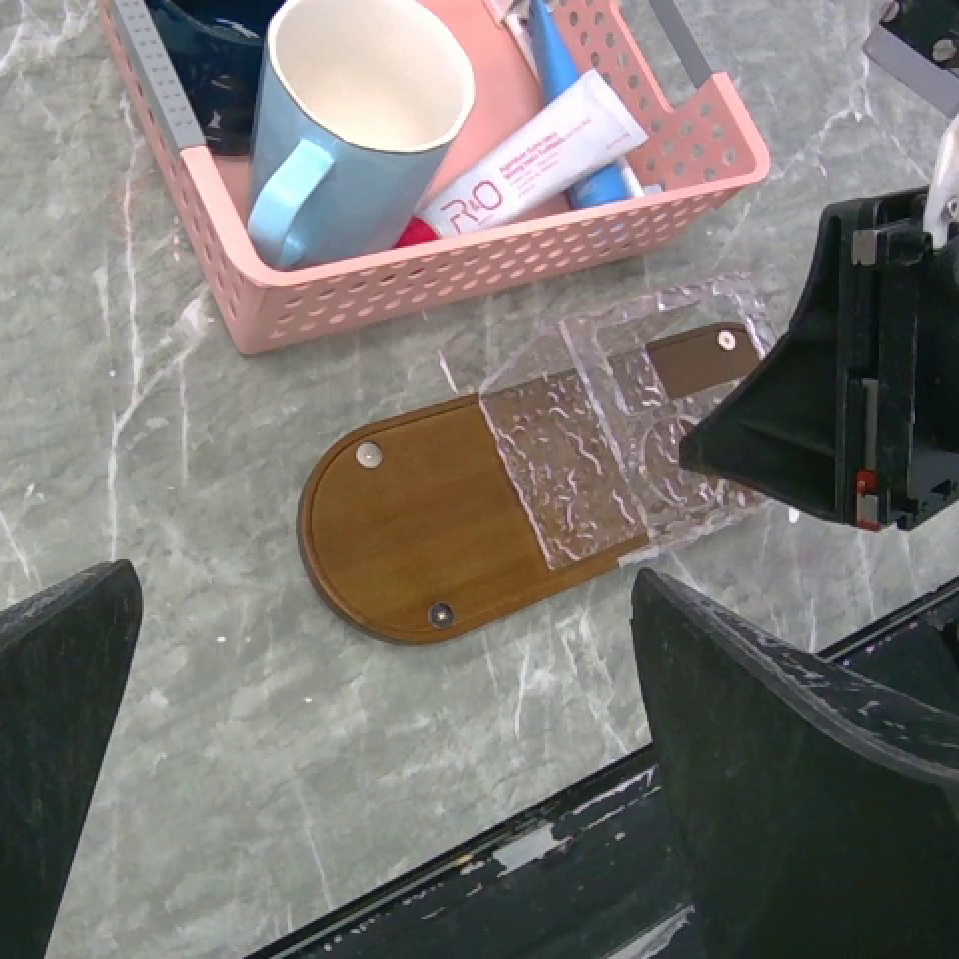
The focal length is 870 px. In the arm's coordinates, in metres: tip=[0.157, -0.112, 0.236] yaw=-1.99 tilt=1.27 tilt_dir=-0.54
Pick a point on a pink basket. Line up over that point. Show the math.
Pink basket: at (704, 158)
Going straight down, the gripper lands at: (201, 711)
Gap right in the picture ≈ 0.229 m
Gap up in the picture ≈ 0.295 m
Picture right, in the arm's axes = (cos(yaw), sin(yaw)) = (cos(-1.99), sin(-1.99)) = (-0.407, -0.913)
Picture up, in the arm's axes = (-sin(yaw), cos(yaw)) = (0.913, -0.407)
Move = gap right × picture right + gap up × picture up = 0.229 × (-0.407, -0.913) + 0.295 × (0.913, -0.407) = (0.176, -0.329) m
New position = tip + move = (0.157, -0.112) + (0.176, -0.329) = (0.333, -0.441) m
Length of the move = √(0.176² + (-0.329)²) = 0.373 m
Lined up before the move (within 0.02 m)? 0.373 ≥ 0.02, so no
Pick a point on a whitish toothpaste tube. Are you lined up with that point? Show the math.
Whitish toothpaste tube: at (580, 134)
Going straight down, the gripper lands at: (201, 711)
Gap right in the picture ≈ 0.161 m
Gap up in the picture ≈ 0.300 m
Picture right, in the arm's axes = (cos(yaw), sin(yaw)) = (cos(-1.99), sin(-1.99)) = (-0.407, -0.913)
Picture up, in the arm's axes = (-sin(yaw), cos(yaw)) = (0.913, -0.407)
Move = gap right × picture right + gap up × picture up = 0.161 × (-0.407, -0.913) + 0.300 × (0.913, -0.407) = (0.208, -0.269) m
New position = tip + move = (0.157, -0.112) + (0.208, -0.269) = (0.365, -0.381) m
Length of the move = √(0.208² + (-0.269)²) = 0.340 m
Lined up (within 0.02 m)? 0.340 ≥ 0.02, so no
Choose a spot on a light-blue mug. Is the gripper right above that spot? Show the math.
Light-blue mug: at (364, 108)
Going straight down, the gripper lands at: (201, 711)
Gap right in the picture ≈ 0.025 m
Gap up in the picture ≈ 0.217 m
Picture right, in the arm's axes = (cos(yaw), sin(yaw)) = (cos(-1.99), sin(-1.99)) = (-0.407, -0.913)
Picture up, in the arm's axes = (-sin(yaw), cos(yaw)) = (0.913, -0.407)
Move = gap right × picture right + gap up × picture up = 0.025 × (-0.407, -0.913) + 0.217 × (0.913, -0.407) = (0.188, -0.111) m
New position = tip + move = (0.157, -0.112) + (0.188, -0.111) = (0.345, -0.223) m
Length of the move = √(0.188² + (-0.111)²) = 0.218 m
Lined up (within 0.02 m)? 0.218 ≥ 0.02, so no
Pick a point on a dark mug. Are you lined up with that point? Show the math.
Dark mug: at (216, 94)
Going straight down, the gripper lands at: (201, 711)
Gap right in the picture ≈ -0.027 m
Gap up in the picture ≈ 0.264 m
Picture right, in the arm's axes = (cos(yaw), sin(yaw)) = (cos(-1.99), sin(-1.99)) = (-0.407, -0.913)
Picture up, in the arm's axes = (-sin(yaw), cos(yaw)) = (0.913, -0.407)
Move = gap right × picture right + gap up × picture up = -0.027 × (-0.407, -0.913) + 0.264 × (0.913, -0.407) = (0.252, -0.083) m
New position = tip + move = (0.157, -0.112) + (0.252, -0.083) = (0.409, -0.195) m
Length of the move = √(0.252² + (-0.083)²) = 0.265 m
Lined up (within 0.02 m)? 0.265 ≥ 0.02, so no
